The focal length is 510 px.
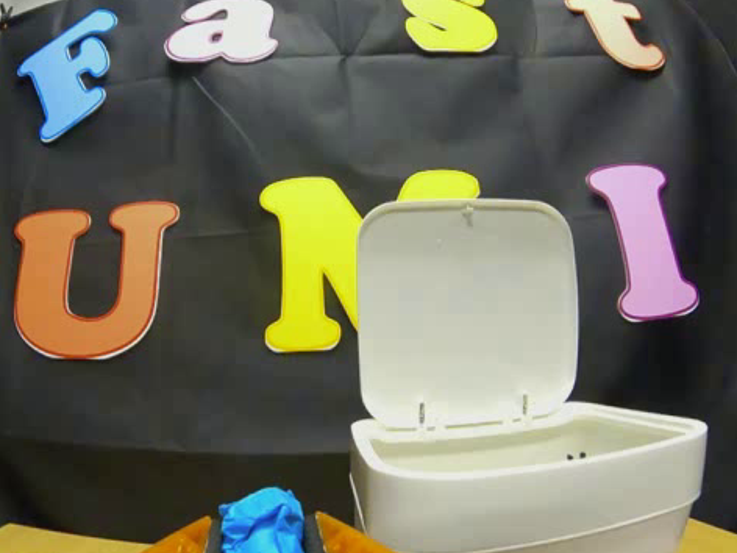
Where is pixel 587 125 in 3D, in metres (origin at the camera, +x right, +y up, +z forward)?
(0.405, 0.306, 0.804)

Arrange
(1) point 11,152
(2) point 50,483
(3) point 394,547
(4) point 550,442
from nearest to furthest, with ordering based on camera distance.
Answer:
1. (3) point 394,547
2. (4) point 550,442
3. (2) point 50,483
4. (1) point 11,152

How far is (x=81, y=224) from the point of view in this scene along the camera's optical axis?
0.688 metres

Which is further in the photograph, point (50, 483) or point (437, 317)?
point (50, 483)

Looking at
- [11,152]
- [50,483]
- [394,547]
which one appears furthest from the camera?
[11,152]

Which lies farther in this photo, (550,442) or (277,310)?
(277,310)

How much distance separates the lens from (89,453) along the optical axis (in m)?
0.596

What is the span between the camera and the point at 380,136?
31.14 inches

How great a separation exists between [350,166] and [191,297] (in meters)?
0.335

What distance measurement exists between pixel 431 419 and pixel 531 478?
188mm

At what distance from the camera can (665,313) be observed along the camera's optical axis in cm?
70.2

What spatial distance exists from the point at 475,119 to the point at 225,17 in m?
0.516

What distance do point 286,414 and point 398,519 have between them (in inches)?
19.36

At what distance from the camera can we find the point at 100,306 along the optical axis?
0.668 metres

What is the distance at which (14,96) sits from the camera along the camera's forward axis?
736mm

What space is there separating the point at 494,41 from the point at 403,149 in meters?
0.361

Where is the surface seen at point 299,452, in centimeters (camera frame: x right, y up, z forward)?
(-8.7, -26.9, 63.2)

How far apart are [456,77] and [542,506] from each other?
838mm

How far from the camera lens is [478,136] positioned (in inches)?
31.71

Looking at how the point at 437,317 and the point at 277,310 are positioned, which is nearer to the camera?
the point at 437,317

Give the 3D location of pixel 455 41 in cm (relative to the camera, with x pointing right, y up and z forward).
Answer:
(18.7, 50.6, 85.3)

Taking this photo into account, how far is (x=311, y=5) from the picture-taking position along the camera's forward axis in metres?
0.850

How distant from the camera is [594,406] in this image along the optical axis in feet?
1.145
